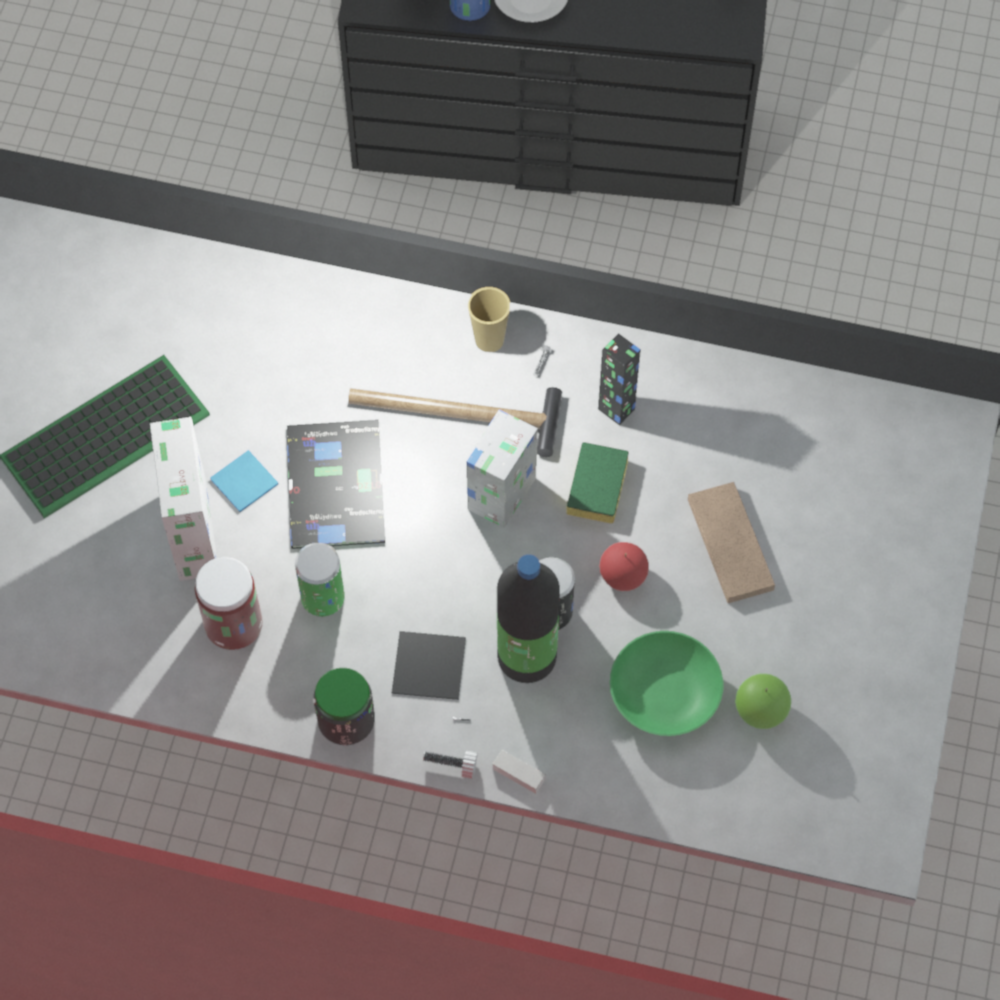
### Which object has the greater depth, point (453, 655) or point (212, 133)?
point (212, 133)

### What's the depth to the bottle at pixel (527, 620), in metres?
3.28 m

### Guess how far the keyboard at pixel (100, 436) is from the lens. Give it in metres.
3.65 m

### Estimate the camera's range to point (83, 945). Give it in metres.
3.59 m

### Tell me how far into the scene the sponge at pixel (597, 482) sits, measured from the camera. Give it in metres.
3.60 m

### Judging from the image, how far is point (969, 495) from the keyboard at pixel (100, 436), in metres?
1.33 m

